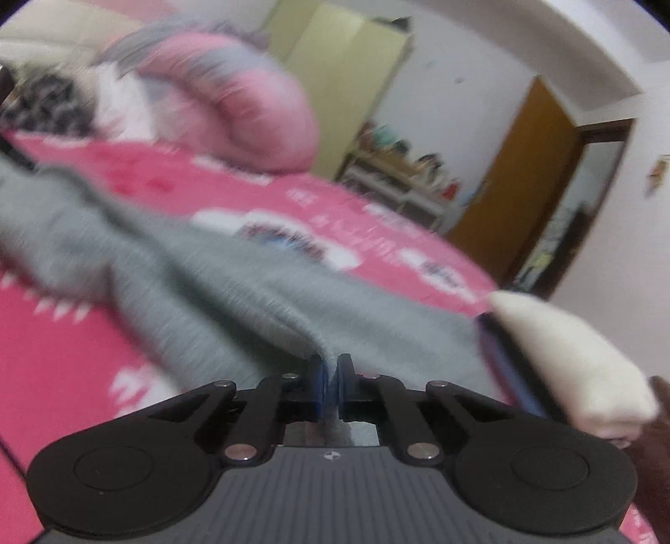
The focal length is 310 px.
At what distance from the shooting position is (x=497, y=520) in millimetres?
34

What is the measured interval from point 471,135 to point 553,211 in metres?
0.940

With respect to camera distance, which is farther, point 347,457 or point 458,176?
point 458,176

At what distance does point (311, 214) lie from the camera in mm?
632

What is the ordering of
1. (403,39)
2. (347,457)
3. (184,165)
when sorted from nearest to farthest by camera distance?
(347,457)
(184,165)
(403,39)

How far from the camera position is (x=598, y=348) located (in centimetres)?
28.3

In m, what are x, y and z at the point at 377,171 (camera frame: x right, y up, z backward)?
(0.305, 0.801, -2.040)

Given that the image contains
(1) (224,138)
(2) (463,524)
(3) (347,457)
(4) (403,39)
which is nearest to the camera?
(2) (463,524)

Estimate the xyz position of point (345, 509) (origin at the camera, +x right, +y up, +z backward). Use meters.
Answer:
(0.002, -0.036, -0.041)

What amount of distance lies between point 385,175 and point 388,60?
861 mm

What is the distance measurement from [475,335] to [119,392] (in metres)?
0.442

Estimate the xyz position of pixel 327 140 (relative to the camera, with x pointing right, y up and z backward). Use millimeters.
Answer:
(-40, 1008, -1978)

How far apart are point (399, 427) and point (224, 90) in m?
0.799

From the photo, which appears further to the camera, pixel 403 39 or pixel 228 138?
pixel 403 39

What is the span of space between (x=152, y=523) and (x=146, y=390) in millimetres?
136

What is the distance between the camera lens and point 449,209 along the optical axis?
2.048m

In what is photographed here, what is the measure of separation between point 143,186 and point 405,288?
0.452m

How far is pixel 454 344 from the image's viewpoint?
38.6cm

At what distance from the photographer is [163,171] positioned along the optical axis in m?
0.481

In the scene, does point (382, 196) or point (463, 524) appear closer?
point (463, 524)

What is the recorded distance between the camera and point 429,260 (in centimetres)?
79.9

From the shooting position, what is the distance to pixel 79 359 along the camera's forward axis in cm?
13.3

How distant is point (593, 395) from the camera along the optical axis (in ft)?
0.740
